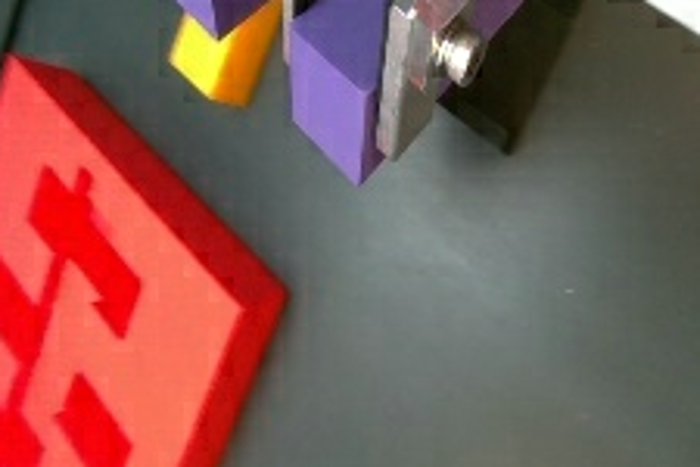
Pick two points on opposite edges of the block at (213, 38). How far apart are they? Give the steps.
Physical span: about 5.1 cm
Edges: (182, 28), (265, 55)
Span in pixels = sqrt((265 - 182)^2 + (55 - 28)^2) = 87 px
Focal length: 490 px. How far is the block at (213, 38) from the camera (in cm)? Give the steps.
Depth = focal length * physical span / span in pixels = 490 * 5.1 / 87 = 28.7 cm
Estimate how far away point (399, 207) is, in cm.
27.6
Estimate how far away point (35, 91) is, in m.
0.329
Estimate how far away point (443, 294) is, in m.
0.265
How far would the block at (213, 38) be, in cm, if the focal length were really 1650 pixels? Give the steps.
Depth = focal length * physical span / span in pixels = 1650 * 5.1 / 87 = 96.7 cm
